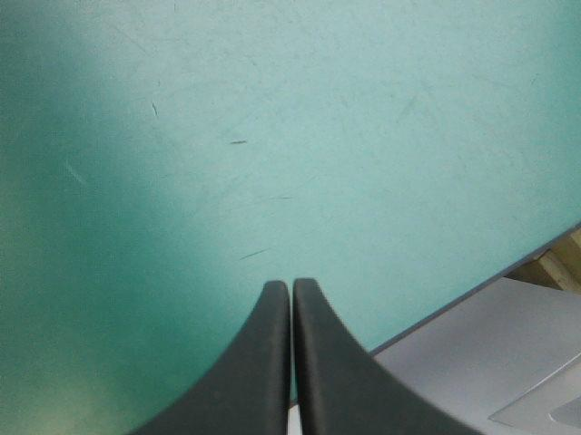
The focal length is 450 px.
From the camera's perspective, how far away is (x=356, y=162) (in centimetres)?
25.0

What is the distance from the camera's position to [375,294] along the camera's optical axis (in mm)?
227

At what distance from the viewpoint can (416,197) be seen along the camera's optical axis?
24.5cm

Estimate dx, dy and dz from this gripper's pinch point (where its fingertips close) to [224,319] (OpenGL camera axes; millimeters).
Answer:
(-32, -29, -100)

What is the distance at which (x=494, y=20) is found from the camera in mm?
284

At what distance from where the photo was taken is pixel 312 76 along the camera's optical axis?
0.266 m

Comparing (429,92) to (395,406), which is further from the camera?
(429,92)

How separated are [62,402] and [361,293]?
148 millimetres

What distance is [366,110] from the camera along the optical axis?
26.1 cm

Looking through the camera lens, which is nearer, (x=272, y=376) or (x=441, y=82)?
(x=272, y=376)

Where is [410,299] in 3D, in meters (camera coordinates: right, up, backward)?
(0.062, -0.053, -0.227)

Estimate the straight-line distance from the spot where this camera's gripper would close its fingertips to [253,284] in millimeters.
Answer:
108

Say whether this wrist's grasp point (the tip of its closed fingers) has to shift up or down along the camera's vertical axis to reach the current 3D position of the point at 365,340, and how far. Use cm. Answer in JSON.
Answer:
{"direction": "down", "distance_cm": 4.0}

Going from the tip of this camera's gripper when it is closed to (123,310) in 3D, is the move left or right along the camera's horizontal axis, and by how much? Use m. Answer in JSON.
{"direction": "left", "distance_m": 0.081}

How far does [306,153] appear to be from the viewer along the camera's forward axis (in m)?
0.250

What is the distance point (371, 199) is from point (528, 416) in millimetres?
125

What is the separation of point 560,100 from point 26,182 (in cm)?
30.2

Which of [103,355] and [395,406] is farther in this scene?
[103,355]

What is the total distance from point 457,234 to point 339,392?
7.49 inches

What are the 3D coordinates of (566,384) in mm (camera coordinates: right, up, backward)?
(132, -90, -215)

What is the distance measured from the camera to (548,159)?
0.255 m

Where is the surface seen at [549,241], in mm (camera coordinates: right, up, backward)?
(139, -25, -240)

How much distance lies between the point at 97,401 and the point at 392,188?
0.178 m

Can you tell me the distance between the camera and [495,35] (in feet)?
0.920

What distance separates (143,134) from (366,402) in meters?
0.214
